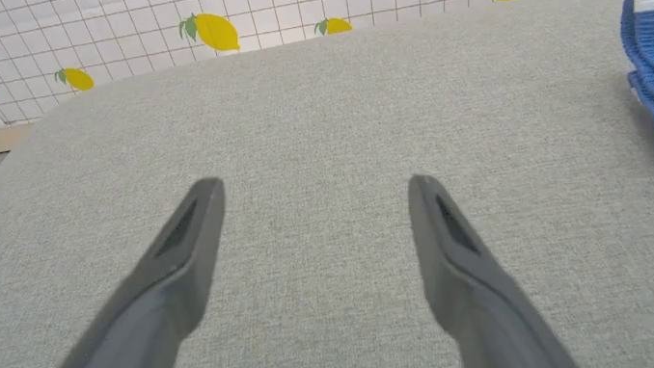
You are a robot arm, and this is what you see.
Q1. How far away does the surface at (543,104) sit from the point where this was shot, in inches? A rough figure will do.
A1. 12

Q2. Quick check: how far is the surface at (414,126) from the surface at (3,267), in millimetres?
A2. 290

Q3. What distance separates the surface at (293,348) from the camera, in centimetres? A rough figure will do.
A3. 22

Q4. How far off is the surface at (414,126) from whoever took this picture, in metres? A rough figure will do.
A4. 0.32

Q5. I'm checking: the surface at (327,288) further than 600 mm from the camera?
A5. No.

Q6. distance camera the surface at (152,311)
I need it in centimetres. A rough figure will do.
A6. 7

